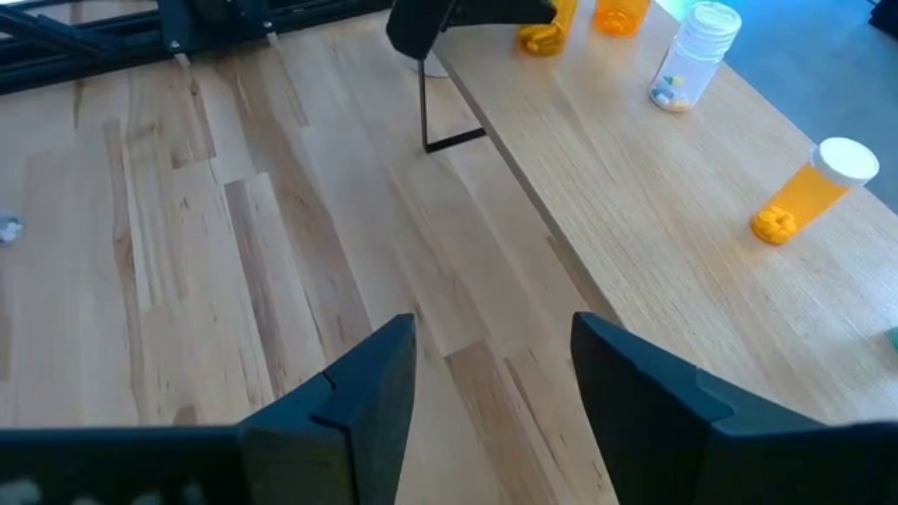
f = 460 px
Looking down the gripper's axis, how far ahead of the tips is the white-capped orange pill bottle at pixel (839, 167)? 116 mm
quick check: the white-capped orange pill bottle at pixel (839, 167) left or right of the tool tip Right
